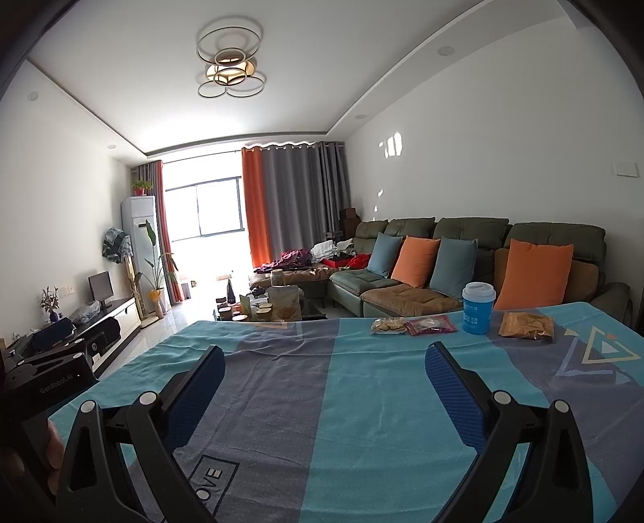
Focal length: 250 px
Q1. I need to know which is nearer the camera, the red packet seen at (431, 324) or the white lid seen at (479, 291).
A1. the white lid

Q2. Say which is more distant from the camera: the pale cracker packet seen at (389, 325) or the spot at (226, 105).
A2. the spot at (226, 105)

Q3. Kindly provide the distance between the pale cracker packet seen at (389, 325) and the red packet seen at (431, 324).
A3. 0.08 metres

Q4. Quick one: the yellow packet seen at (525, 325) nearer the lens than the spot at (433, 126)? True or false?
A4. true

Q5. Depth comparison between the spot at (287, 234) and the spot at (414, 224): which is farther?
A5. the spot at (287, 234)

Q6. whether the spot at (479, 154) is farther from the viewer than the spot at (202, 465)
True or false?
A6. true

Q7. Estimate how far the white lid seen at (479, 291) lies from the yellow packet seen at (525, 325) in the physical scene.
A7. 0.12 metres

